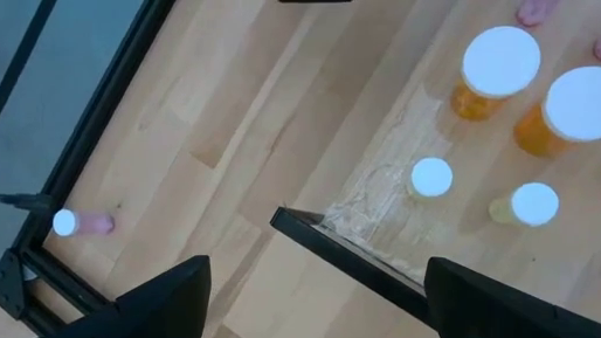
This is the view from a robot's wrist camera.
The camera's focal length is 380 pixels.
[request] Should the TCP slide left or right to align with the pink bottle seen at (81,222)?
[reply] left
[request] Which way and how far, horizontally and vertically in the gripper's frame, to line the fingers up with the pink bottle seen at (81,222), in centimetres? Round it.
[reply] left by 22 cm, down by 8 cm
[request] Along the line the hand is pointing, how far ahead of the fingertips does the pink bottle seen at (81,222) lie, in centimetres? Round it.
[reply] 26 cm
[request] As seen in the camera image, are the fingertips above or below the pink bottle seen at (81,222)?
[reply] below
